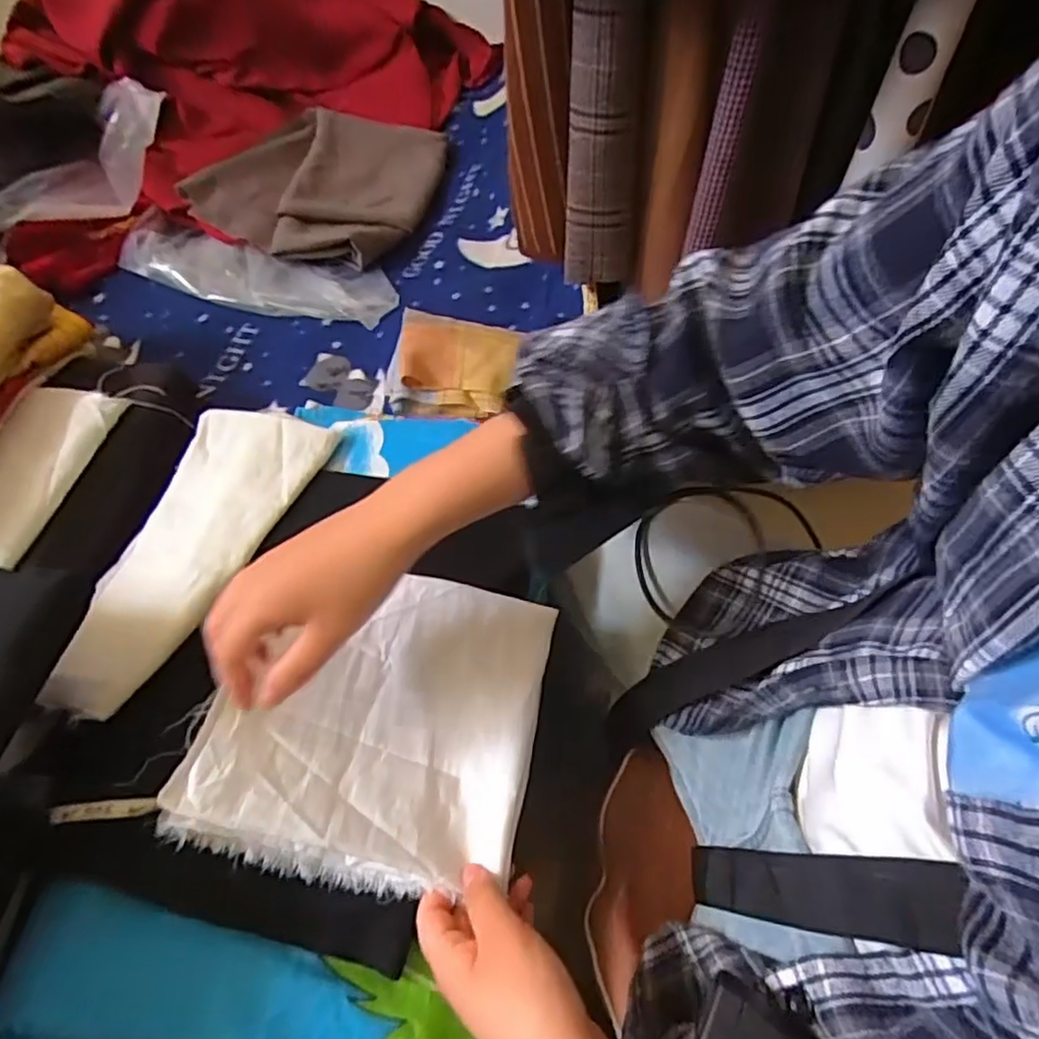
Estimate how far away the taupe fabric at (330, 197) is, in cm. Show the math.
Opposite edges: (180, 181), (416, 229)
Physical size ≈ 30.4 cm
Size in pixels = sqrt((416 - 180)^2 + (229 - 181)^2) = 241 px
Focal length ≈ 650 px
Depth = focal length * physical size / size in pixels = 650 * 30.4 / 241 = 82.0 cm
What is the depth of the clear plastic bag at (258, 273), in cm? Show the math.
Opposite edges: (123, 244), (394, 310)
Physical size ≈ 32.0 cm
Size in pixels = sqrt((394 - 123)^2 + (310 - 244)^2) = 279 px
Depth = focal length * physical size / size in pixels = 650 * 32.0 / 279 = 74.6 cm
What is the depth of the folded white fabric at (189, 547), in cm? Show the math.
Opposite edges: (284, 413), (50, 709)
Physical size ≈ 29.6 cm
Size in pixels = sqrt((284 - 50)^2 + (709 - 413)^2) = 377 px
Depth = focal length * physical size / size in pixels = 650 * 29.6 / 377 = 51.0 cm
